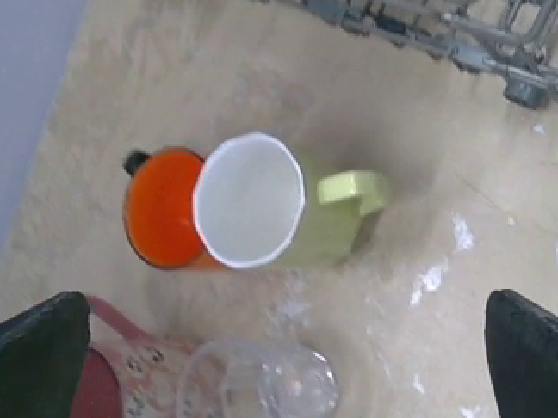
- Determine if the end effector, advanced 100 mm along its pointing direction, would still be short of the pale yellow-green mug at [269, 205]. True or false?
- true
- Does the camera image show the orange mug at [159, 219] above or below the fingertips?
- above
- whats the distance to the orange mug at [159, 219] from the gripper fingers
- 371 mm
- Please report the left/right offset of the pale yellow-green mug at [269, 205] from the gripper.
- left: 26 mm
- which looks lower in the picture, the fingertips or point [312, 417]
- point [312, 417]
